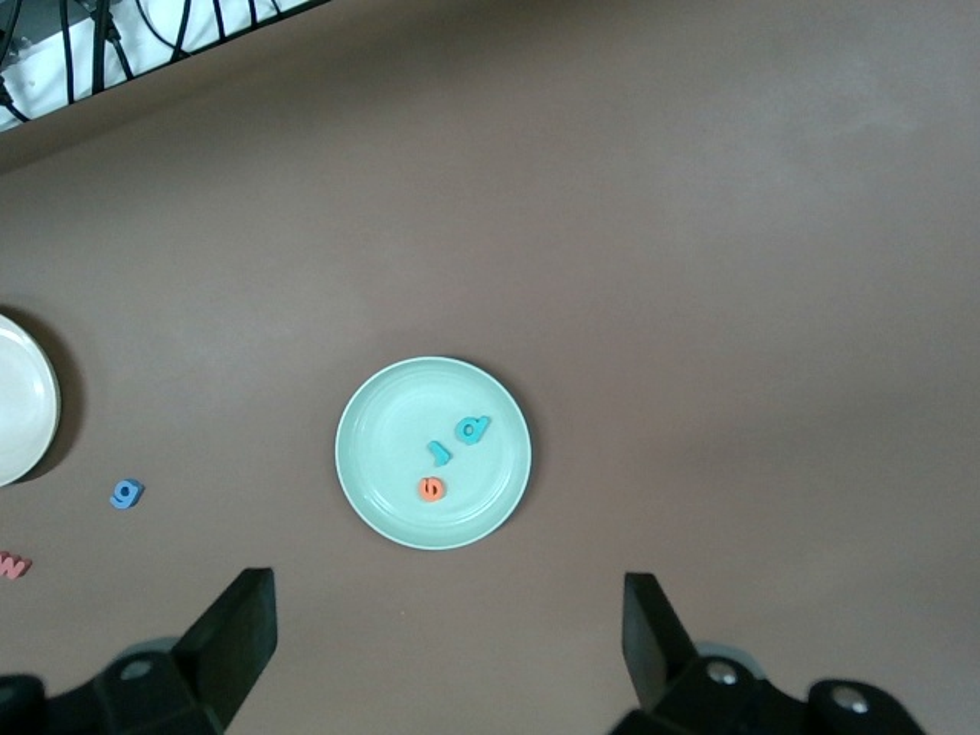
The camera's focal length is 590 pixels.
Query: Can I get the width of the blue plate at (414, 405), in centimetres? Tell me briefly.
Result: Side to side, the width of the blue plate at (414, 405) is about 19.8 cm.
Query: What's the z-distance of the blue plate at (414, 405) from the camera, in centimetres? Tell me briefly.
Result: The blue plate at (414, 405) has a depth from the camera of 61.2 cm.
